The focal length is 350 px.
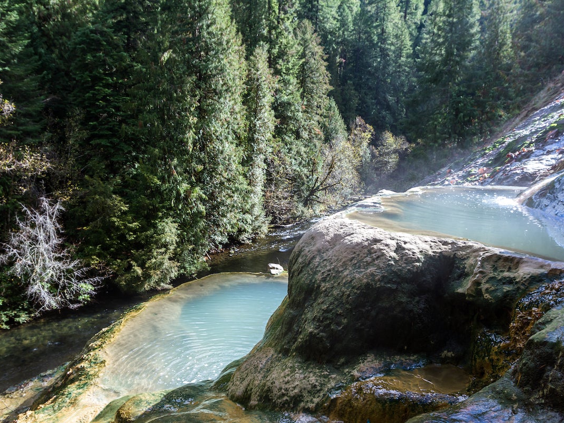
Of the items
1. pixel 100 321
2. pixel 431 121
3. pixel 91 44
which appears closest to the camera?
pixel 100 321

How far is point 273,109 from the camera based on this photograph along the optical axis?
2375 centimetres

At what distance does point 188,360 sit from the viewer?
764 cm

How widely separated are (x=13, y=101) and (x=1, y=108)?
1753 mm

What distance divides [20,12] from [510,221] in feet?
67.8

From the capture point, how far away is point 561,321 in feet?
7.38

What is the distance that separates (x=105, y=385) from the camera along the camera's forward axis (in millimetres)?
6791

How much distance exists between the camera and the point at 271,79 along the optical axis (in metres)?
22.0

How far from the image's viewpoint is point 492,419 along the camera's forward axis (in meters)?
2.09

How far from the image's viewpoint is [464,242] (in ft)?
12.5

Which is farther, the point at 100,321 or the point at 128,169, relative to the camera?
the point at 128,169

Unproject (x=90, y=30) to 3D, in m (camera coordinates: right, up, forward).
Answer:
(-9.01, 8.52, 16.49)

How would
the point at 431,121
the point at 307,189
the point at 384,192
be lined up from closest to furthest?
the point at 384,192, the point at 307,189, the point at 431,121

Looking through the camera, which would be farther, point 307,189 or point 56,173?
point 307,189

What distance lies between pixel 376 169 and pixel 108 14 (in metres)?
29.0

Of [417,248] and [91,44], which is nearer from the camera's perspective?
[417,248]

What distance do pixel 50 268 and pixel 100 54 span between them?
10.2 m

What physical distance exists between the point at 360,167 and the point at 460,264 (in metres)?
34.3

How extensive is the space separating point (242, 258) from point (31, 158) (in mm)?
9551

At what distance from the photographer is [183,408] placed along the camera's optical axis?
4667mm

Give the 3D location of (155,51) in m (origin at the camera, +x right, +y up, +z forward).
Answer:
(-5.43, 6.87, 15.03)

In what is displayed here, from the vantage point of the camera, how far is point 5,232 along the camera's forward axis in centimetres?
1246

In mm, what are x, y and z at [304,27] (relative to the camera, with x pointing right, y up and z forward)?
(1826, 14845, 28410)
